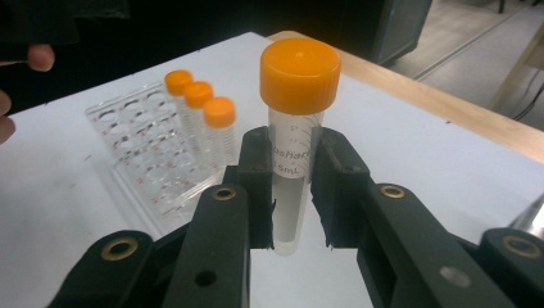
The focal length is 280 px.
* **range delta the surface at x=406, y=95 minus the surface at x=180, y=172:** 0.225 metres
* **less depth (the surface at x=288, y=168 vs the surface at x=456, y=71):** The surface at x=288, y=168
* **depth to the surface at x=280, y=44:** 0.068 metres
